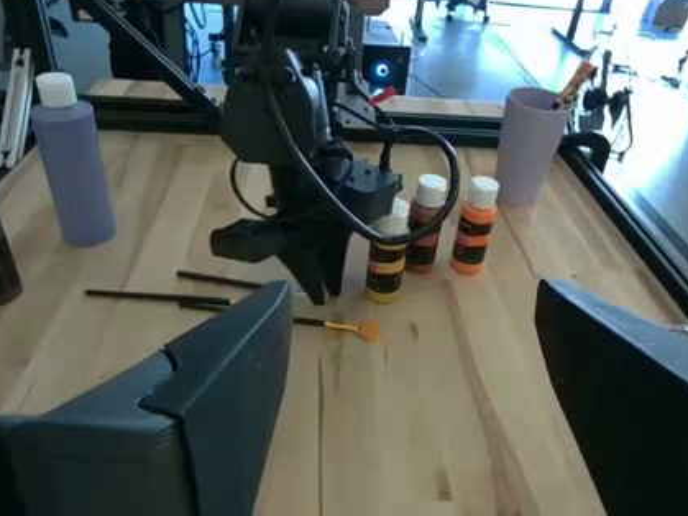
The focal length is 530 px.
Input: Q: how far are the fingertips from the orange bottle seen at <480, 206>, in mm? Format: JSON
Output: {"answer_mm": 405}
